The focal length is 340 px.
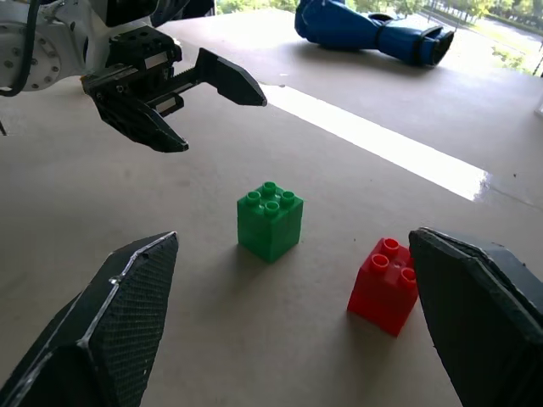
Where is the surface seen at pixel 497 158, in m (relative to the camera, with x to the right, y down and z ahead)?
(0.231, -0.043, 0.332)

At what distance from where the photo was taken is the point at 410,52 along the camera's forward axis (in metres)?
0.549

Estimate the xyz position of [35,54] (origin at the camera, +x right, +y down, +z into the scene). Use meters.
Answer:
(-0.173, -0.112, 0.253)

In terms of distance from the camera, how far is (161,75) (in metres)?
0.248

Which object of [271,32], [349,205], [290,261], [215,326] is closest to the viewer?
[215,326]

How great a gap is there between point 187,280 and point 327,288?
0.088 metres

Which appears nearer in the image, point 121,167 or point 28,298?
point 28,298

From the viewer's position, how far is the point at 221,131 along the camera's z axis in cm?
36.3

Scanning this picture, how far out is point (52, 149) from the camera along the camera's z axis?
322 mm

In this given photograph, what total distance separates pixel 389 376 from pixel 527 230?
175 mm

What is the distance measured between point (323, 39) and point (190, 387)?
0.606m

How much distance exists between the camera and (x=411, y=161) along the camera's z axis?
328 millimetres

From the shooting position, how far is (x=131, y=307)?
0.236ft

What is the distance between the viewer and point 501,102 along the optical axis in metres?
0.445

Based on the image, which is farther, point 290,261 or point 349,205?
point 349,205

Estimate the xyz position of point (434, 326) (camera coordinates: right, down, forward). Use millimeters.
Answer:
(42, 31, 84)

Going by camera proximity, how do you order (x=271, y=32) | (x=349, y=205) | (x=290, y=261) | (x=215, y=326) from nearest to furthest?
(x=215, y=326), (x=290, y=261), (x=349, y=205), (x=271, y=32)

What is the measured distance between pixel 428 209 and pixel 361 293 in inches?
4.90

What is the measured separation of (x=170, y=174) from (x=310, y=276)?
15.7cm

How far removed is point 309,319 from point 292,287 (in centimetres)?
2.4

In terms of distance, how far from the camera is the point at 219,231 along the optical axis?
247 millimetres

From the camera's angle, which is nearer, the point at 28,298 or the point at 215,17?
the point at 28,298

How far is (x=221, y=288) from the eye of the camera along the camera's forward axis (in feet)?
0.686
